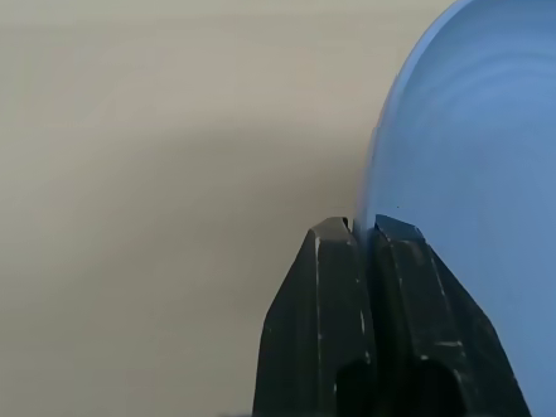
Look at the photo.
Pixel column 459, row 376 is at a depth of 2.4 inches.
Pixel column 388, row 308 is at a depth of 2.8 inches.
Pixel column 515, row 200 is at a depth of 5.5 inches.
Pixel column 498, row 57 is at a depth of 5.7 inches.
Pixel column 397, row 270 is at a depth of 2.9 inches.
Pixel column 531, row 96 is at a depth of 6.0 inches.
